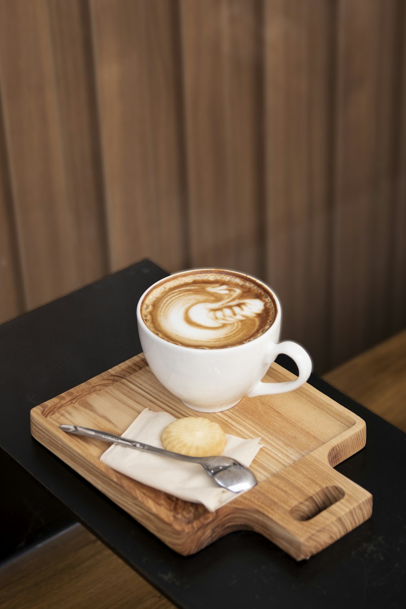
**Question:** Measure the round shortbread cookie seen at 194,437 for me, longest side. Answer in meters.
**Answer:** 0.044m

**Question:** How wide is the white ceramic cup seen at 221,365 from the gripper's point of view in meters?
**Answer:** 0.097m

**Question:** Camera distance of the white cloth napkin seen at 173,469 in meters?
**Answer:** 0.767m

